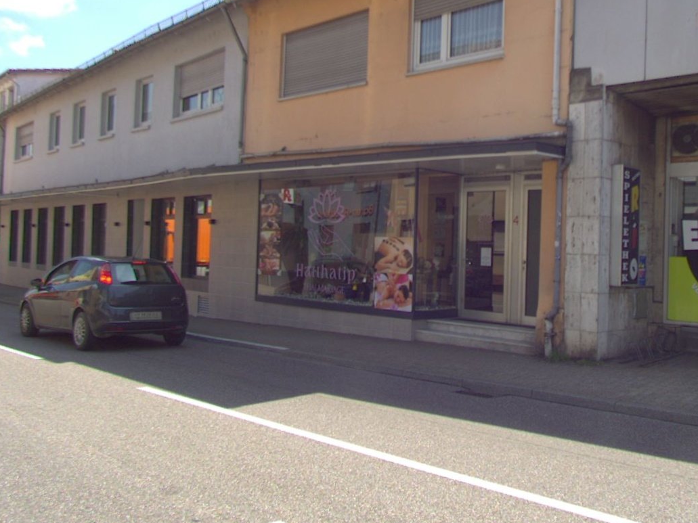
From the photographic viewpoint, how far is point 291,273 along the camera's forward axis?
1457cm

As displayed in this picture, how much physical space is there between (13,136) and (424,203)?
21856 mm

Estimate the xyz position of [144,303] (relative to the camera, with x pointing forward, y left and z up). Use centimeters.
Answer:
(1068, 303, -61)

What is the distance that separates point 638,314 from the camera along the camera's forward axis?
911 cm

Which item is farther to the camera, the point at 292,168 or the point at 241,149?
the point at 241,149

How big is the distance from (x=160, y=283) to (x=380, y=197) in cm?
474

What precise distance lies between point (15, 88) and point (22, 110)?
236 inches

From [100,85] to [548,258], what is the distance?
16.8 metres

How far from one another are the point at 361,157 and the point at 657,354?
584cm

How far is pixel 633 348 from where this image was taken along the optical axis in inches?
357

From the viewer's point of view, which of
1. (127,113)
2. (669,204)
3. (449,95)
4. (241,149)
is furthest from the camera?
(127,113)

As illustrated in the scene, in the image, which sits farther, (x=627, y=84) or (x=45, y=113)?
(x=45, y=113)

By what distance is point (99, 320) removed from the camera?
34.2 feet

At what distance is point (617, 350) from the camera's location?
8.85 m

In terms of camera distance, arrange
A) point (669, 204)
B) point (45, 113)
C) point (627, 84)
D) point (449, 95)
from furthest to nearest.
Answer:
1. point (45, 113)
2. point (449, 95)
3. point (669, 204)
4. point (627, 84)

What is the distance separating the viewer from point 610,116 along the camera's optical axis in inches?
339

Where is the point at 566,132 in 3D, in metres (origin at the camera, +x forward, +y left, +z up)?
(8.80, -2.95, 1.69)

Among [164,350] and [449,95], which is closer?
[449,95]

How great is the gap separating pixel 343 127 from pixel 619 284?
584 centimetres

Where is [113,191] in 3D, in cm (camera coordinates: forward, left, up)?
(1687, 553, 165)

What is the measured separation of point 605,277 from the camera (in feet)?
28.4

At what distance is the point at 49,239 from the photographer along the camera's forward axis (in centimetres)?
2491

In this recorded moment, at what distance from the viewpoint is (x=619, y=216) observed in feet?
28.4
